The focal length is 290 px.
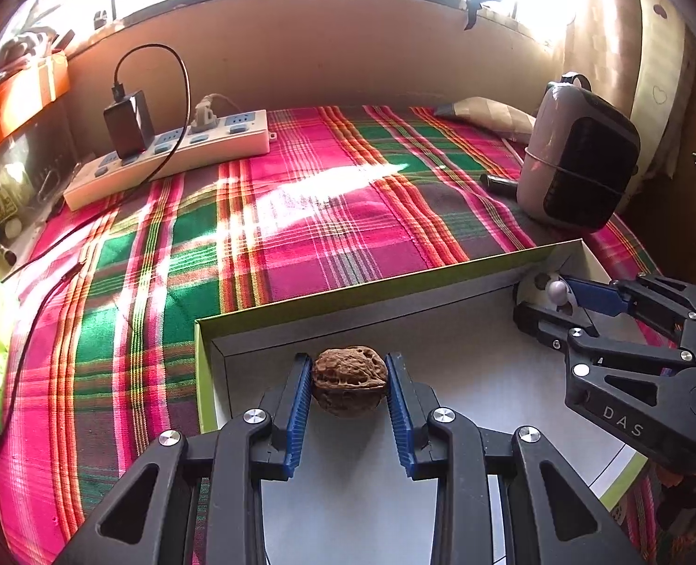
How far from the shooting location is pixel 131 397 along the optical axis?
110 millimetres

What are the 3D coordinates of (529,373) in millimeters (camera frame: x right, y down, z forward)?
(101, 50, 131)

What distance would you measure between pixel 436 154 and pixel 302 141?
0.144 metres

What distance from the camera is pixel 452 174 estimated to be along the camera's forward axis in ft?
0.828

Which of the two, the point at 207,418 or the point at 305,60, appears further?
the point at 305,60

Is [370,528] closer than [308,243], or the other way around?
[370,528]

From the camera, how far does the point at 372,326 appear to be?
145mm

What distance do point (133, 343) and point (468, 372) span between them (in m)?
0.185

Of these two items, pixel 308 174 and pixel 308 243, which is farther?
pixel 308 174

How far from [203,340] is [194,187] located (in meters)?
0.174

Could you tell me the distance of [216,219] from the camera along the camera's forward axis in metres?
0.192

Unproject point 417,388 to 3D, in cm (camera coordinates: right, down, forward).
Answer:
(2.3, 3.5, 9.0)

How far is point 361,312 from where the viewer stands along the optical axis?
13.6cm

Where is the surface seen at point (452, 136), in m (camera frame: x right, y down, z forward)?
(0.134, -0.189, 0.320)

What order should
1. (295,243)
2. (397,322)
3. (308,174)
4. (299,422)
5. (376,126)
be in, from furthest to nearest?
(376,126), (308,174), (295,243), (397,322), (299,422)

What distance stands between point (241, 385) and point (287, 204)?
133mm

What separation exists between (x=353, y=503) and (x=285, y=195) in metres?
0.202

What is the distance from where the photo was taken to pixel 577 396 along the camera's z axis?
0.252ft

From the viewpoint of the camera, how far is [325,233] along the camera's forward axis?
18.6 centimetres

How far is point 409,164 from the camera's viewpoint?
25.6cm

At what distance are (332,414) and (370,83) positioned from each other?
470mm

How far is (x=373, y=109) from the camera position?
35.5 centimetres

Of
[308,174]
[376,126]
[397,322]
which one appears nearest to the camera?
[397,322]
